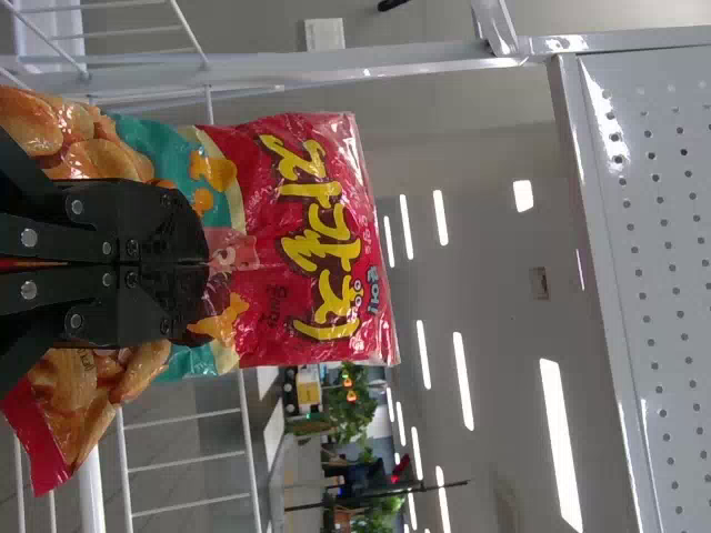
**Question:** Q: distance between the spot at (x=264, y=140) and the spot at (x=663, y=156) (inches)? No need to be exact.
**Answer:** Looks like 11in.

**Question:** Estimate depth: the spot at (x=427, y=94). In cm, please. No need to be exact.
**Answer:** The spot at (x=427, y=94) sits about 135cm away.

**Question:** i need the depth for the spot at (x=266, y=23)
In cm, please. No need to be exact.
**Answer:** It's roughly 135cm from the lens.

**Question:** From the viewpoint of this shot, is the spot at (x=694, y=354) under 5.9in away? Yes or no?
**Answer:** no

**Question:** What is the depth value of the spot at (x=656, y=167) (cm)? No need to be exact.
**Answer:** Depth: 31cm.

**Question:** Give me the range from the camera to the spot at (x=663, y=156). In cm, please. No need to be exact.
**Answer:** Estimated at 31cm.

